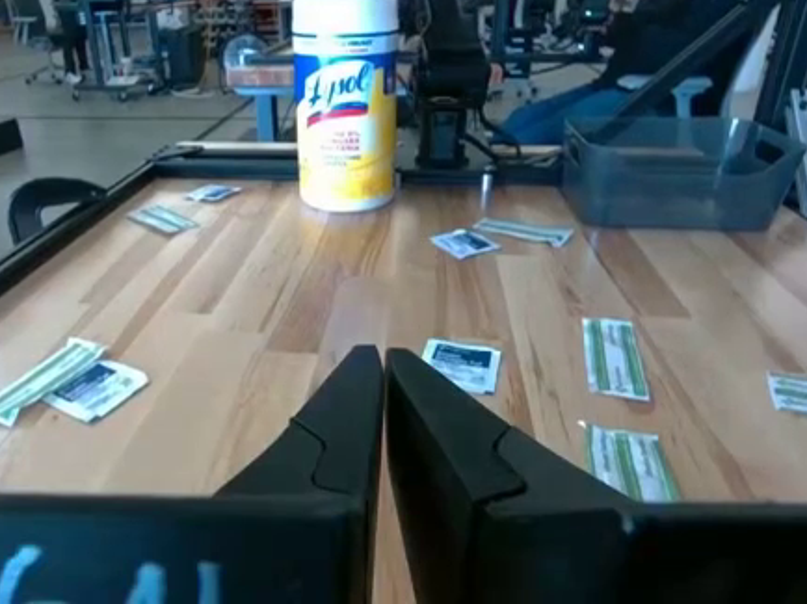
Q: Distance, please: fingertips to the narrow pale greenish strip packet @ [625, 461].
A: roughly 260 millimetres
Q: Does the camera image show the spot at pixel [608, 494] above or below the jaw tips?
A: below
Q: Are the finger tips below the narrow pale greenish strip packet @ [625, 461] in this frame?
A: no
